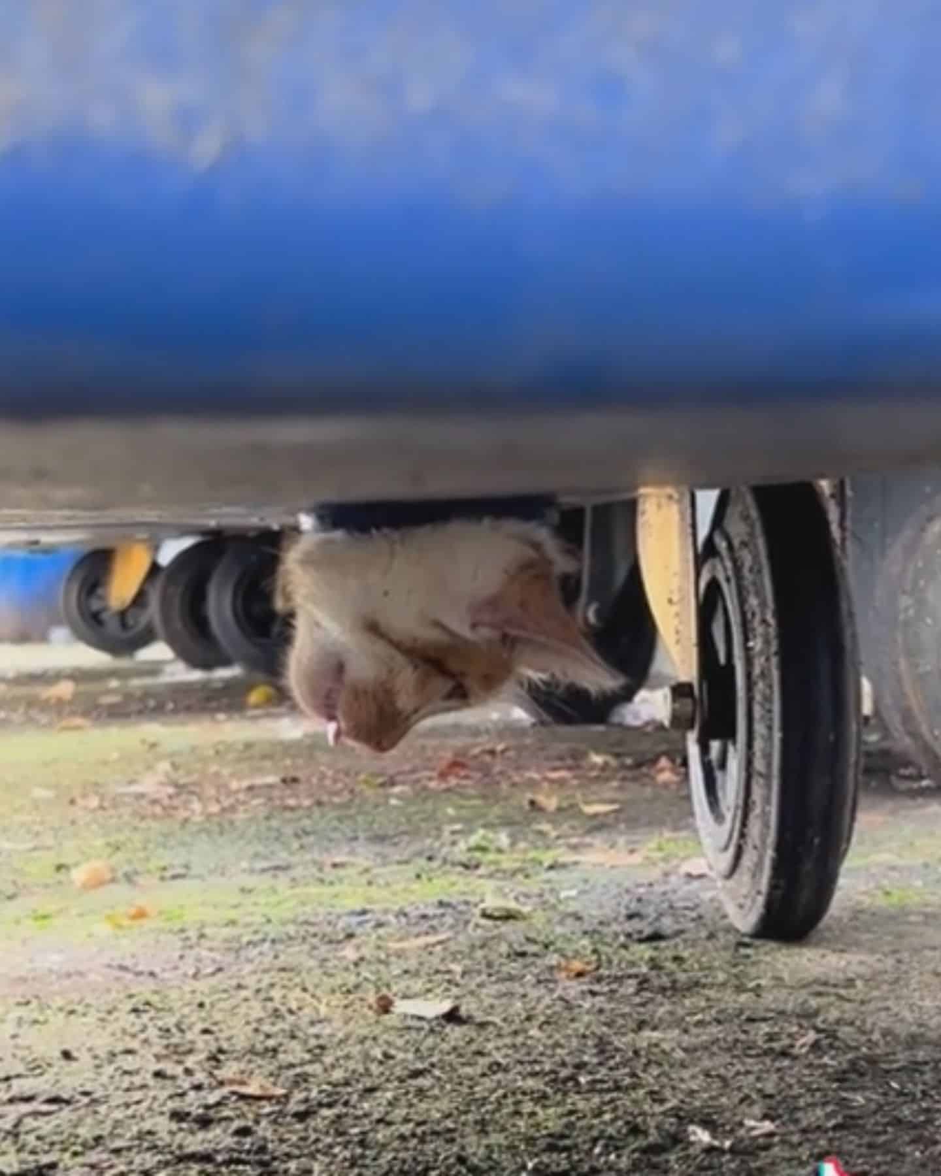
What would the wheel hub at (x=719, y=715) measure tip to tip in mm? 148 millimeters.
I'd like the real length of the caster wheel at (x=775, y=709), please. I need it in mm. 187 millimeters.
